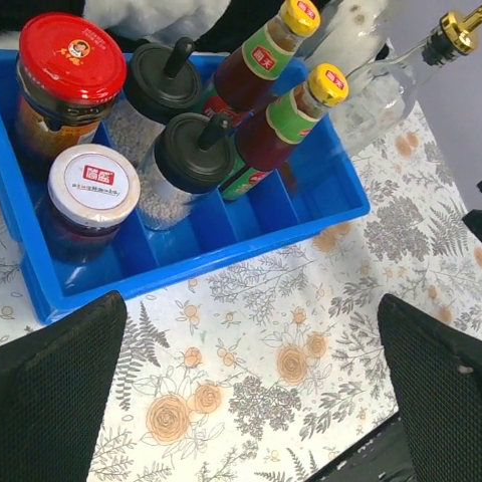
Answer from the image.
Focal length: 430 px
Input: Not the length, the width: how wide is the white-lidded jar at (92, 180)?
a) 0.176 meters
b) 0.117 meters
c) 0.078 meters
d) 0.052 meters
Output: d
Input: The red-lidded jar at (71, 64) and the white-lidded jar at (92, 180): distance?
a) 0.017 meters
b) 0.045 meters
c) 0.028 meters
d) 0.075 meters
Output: d
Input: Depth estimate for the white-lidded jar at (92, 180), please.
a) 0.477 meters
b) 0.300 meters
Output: b
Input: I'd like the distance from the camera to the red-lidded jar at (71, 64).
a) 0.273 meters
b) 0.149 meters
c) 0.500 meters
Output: a
